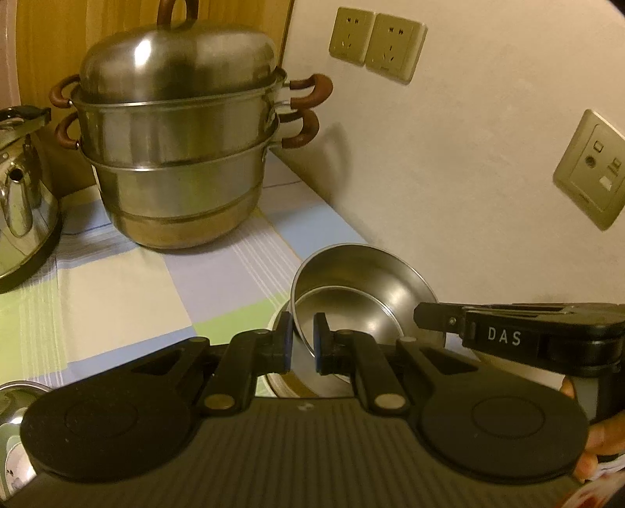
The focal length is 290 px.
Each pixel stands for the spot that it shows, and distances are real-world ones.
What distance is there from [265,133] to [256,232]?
15.5cm

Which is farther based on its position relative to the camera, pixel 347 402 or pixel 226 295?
pixel 226 295

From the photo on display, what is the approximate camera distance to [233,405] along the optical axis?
58 mm

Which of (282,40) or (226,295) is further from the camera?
(282,40)

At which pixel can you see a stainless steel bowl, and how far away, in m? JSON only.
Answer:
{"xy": [363, 293], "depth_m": 0.230}

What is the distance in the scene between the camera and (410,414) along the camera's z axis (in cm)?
5.7

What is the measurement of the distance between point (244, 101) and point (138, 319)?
279 mm

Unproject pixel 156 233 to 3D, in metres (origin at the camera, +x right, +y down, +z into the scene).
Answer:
(-0.191, -0.017, 0.338)

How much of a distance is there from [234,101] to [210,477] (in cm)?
30.7

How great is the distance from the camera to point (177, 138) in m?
0.266

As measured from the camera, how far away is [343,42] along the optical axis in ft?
1.251

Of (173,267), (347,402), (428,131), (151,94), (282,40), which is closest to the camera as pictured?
(347,402)

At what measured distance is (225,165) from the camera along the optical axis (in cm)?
32.1

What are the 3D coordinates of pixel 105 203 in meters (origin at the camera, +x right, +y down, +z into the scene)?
(-0.277, -0.060, 0.330)

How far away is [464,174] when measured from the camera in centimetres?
31.1

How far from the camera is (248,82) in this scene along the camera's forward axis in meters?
0.278

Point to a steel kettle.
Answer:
(20, 203)

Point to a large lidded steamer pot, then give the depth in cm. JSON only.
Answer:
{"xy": [176, 156], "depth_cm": 27.8}

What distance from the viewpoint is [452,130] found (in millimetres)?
305

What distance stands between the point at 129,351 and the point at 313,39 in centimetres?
56.5

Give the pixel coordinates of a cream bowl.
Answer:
(275, 322)
